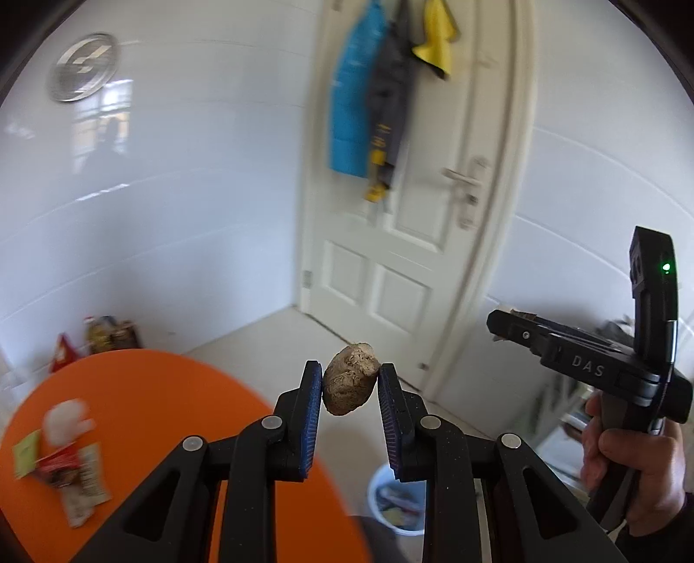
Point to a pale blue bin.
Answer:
(397,505)

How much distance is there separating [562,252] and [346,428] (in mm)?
1004

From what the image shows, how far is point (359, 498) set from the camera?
2.320 feet

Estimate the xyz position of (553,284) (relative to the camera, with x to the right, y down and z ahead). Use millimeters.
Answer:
(671, -14, 678)

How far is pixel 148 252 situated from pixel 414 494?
131.6cm

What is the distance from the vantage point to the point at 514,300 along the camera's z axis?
79.7cm

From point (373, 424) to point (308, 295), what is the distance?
33.18 inches

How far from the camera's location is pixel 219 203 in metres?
1.005

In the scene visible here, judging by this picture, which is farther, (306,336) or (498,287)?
(306,336)

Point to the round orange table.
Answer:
(142, 403)

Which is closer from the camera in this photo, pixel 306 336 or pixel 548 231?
pixel 548 231

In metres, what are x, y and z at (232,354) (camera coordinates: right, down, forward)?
(-0.559, 0.322, 1.224)

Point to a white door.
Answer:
(412, 217)

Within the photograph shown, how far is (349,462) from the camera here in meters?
0.835

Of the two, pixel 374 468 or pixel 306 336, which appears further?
pixel 306 336

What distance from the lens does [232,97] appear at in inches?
31.60

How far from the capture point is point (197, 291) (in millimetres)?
1098

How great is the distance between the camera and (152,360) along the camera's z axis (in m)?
0.340

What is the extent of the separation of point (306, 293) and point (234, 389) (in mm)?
1254

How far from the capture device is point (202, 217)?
0.976m
